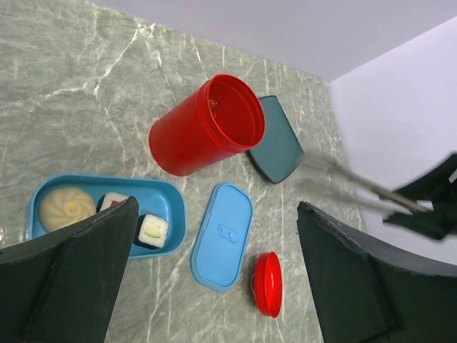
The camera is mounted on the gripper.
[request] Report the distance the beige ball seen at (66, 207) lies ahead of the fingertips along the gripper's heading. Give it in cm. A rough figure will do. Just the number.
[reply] 8
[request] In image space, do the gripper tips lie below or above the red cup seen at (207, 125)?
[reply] below
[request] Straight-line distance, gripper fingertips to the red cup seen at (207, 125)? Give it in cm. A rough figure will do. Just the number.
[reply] 21
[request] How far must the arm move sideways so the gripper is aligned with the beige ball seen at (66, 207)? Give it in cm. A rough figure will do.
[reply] left: 17
